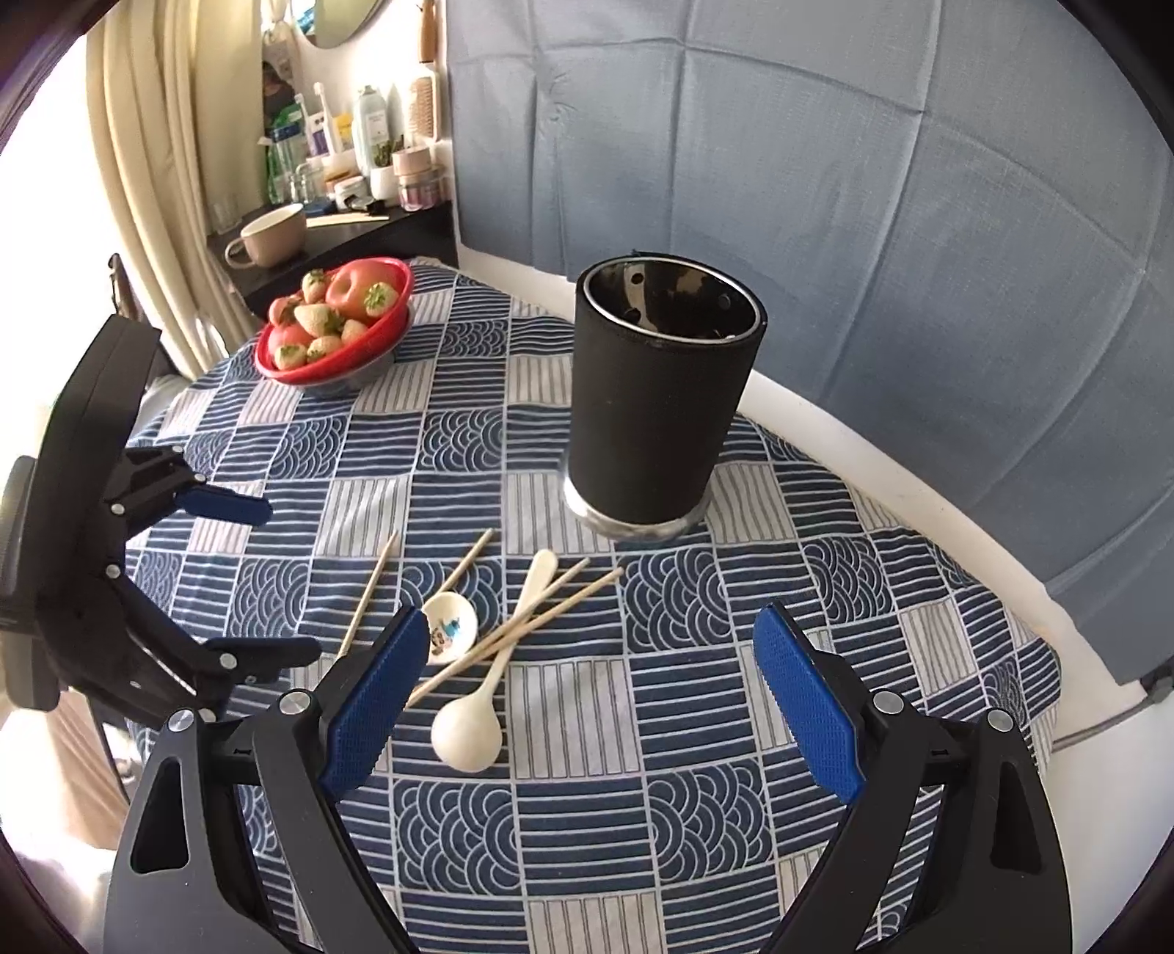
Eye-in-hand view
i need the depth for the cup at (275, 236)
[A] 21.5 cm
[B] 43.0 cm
B
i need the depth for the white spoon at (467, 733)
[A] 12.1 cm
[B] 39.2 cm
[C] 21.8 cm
C
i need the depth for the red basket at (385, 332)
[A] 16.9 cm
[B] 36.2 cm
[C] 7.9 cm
B
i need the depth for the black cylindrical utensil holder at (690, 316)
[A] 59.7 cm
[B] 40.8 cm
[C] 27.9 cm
C
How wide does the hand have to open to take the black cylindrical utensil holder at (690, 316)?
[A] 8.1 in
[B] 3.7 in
B
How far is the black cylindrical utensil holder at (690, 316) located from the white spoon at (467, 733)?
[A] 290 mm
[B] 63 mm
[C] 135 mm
A
